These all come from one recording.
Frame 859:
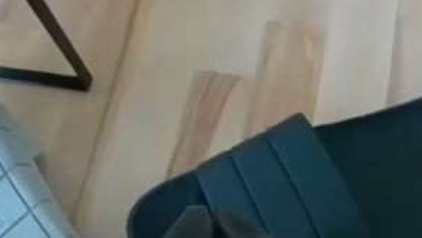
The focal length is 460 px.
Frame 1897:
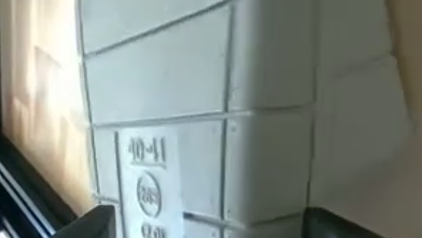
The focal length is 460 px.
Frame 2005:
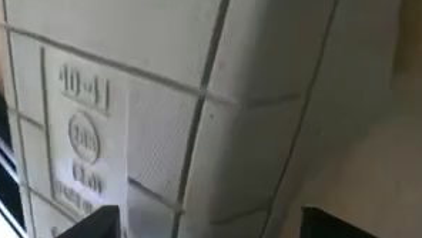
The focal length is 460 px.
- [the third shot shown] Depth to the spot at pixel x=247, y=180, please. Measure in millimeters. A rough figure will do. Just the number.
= 94
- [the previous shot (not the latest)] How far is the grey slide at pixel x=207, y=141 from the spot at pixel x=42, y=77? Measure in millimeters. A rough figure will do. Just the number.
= 238
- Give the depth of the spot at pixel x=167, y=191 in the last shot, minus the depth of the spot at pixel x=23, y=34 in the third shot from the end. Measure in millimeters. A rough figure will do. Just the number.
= -262
